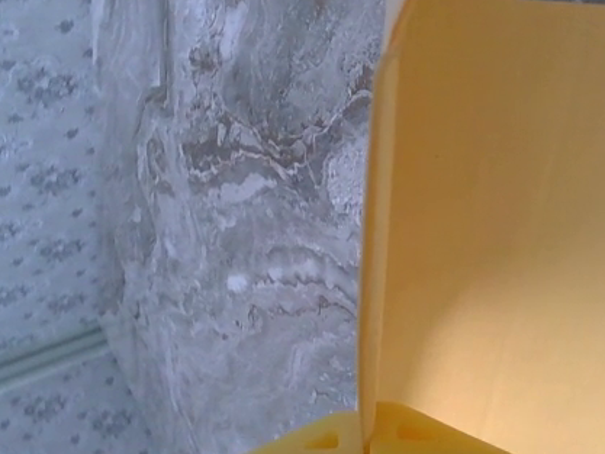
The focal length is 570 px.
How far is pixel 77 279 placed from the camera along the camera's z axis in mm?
737

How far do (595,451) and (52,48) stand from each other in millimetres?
493

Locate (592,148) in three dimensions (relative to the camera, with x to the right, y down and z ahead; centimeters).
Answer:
(5.9, -1.6, 11.1)

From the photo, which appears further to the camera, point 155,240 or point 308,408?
point 155,240

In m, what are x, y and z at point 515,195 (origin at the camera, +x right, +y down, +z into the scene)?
(0.045, -0.007, 0.116)

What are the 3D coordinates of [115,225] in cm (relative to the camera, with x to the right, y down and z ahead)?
(-18.5, -0.2, 58.4)

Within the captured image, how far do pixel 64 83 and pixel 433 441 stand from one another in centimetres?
51.9

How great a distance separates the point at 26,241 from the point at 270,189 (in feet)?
1.457

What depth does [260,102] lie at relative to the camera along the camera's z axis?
0.283 meters

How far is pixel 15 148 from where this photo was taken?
1.779 ft

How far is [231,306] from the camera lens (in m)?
0.389

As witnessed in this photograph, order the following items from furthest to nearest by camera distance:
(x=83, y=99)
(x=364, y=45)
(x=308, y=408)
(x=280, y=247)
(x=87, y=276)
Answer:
(x=87, y=276), (x=83, y=99), (x=308, y=408), (x=280, y=247), (x=364, y=45)

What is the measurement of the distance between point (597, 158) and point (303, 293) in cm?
20.4

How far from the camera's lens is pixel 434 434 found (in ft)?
0.259

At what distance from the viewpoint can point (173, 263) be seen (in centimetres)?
46.6

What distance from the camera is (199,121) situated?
1.142ft

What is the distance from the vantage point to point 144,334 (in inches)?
24.23

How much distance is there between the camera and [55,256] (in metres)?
0.685

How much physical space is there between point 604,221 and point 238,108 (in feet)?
0.722

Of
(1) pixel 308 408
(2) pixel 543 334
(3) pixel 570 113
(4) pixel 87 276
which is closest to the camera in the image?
(3) pixel 570 113

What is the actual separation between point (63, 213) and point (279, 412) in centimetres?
38.3

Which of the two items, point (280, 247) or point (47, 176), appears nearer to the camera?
point (280, 247)

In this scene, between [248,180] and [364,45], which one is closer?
[364,45]
